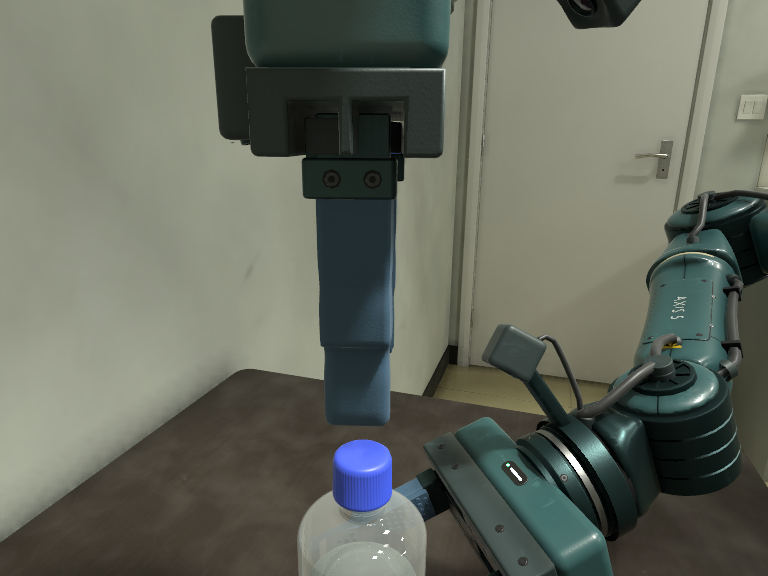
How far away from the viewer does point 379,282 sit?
0.146 meters

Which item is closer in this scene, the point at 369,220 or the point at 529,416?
the point at 369,220

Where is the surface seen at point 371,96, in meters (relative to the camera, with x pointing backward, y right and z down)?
(-0.117, -0.003, -0.044)

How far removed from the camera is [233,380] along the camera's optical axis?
0.675 metres

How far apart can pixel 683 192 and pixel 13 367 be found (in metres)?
2.244

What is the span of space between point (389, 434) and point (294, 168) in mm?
476

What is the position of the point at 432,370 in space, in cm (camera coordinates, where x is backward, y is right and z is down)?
(-218.2, 20.8, 35.4)

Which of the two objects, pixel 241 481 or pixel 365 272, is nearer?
pixel 365 272

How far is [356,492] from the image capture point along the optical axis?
23.0 centimetres

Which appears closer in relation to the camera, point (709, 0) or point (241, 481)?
point (241, 481)

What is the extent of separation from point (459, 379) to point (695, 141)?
4.496ft

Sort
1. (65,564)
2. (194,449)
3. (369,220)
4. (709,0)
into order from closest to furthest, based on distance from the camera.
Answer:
(369,220), (65,564), (194,449), (709,0)

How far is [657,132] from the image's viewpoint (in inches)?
79.20

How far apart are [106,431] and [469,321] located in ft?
6.731

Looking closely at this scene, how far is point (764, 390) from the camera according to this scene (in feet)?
5.655

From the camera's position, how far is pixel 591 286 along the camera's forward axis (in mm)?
2241

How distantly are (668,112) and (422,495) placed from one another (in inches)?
85.05

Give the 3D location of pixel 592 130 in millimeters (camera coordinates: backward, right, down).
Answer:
(-2079, 852, -644)

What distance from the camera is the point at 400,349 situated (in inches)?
63.64

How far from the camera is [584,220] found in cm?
217.8

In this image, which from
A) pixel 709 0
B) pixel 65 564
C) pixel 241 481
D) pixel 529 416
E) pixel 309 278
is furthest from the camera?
pixel 709 0

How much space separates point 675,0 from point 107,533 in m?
2.337

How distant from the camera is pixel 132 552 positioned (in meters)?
0.393
